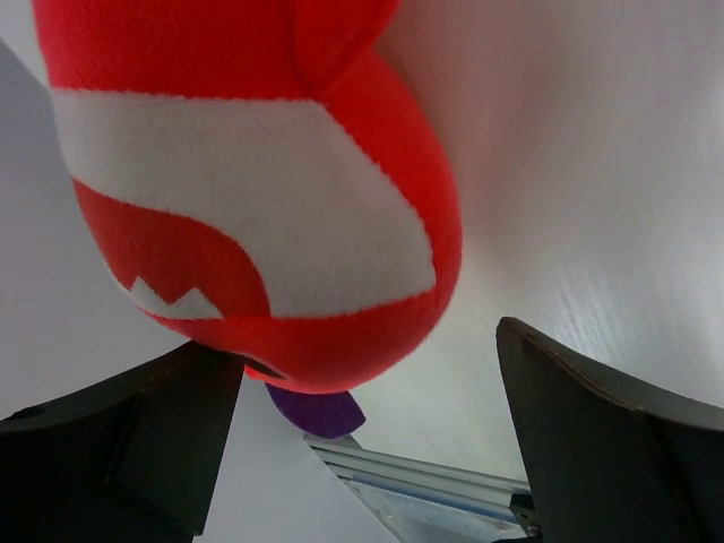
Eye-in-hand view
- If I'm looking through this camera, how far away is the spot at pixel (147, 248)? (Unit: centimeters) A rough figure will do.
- The depth is 9 centimeters.
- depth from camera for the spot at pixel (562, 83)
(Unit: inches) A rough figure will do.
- Maybe 5 inches.
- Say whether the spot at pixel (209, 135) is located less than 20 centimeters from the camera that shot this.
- yes
